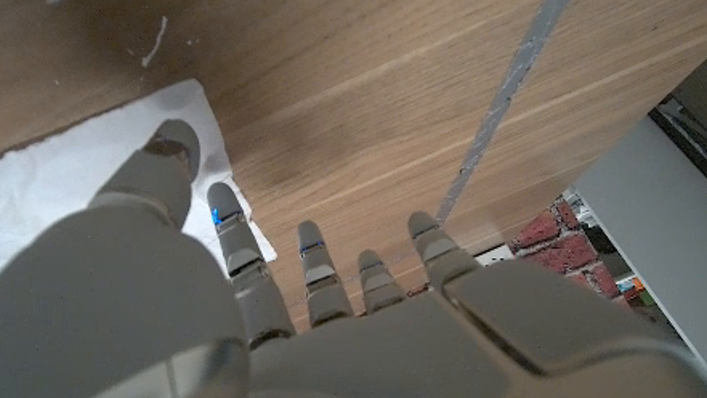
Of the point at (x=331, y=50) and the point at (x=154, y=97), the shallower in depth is the point at (x=154, y=97).
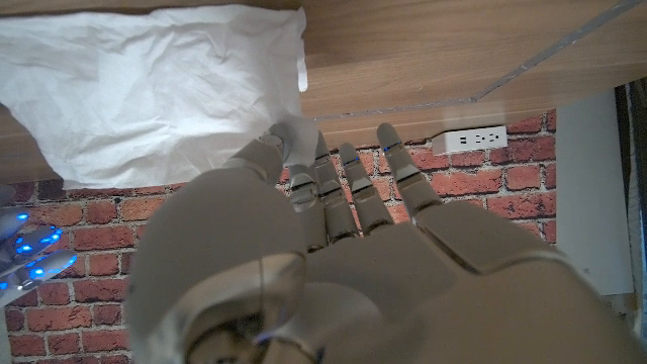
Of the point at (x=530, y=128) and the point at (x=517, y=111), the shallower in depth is the point at (x=517, y=111).
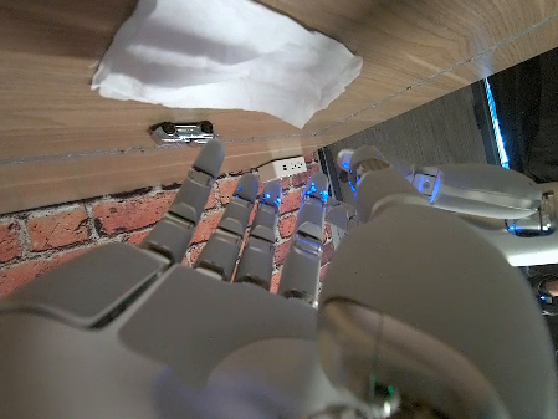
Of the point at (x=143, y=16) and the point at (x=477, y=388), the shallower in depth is the point at (x=477, y=388).
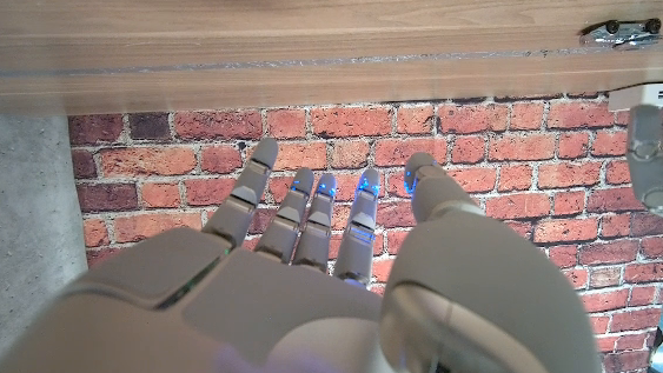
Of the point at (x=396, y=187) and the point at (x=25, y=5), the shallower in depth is the point at (x=25, y=5).
